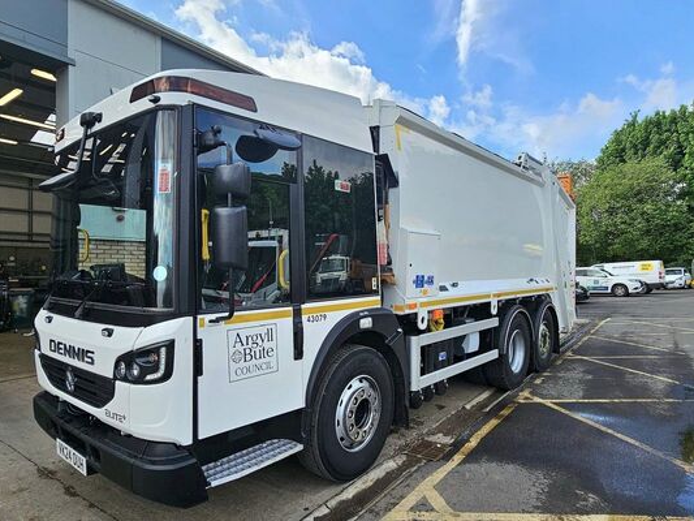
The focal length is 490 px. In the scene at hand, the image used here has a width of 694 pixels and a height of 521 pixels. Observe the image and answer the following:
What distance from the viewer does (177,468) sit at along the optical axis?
253 centimetres

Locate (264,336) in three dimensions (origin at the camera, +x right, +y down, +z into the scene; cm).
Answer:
(-51, 48, 306)

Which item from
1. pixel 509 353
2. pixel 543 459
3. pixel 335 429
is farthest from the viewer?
pixel 509 353

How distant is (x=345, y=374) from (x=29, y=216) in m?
23.7

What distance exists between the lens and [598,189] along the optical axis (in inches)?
1407

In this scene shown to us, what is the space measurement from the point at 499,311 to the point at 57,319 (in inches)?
206

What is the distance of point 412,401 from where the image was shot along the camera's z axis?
4.69 m

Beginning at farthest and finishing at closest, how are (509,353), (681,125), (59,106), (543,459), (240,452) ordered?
(681,125) → (59,106) → (509,353) → (543,459) → (240,452)

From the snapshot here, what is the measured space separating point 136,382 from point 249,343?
0.66 m

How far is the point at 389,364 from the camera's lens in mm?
4212

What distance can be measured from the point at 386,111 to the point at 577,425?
3859 millimetres

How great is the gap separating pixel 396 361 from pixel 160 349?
7.12 feet

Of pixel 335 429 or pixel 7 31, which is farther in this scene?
pixel 7 31

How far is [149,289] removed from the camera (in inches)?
105

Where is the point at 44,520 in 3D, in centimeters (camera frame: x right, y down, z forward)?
(-199, 171, 322)

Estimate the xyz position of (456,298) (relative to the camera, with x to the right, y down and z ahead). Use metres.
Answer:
(1.17, 0.41, 5.24)

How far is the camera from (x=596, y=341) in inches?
428

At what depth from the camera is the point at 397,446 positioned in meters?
4.53

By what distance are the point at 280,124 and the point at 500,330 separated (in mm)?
4356

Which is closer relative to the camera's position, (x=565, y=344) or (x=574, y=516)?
(x=574, y=516)

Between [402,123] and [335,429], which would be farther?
[402,123]

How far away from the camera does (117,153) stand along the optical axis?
2965mm

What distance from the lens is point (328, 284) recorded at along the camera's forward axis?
3580mm
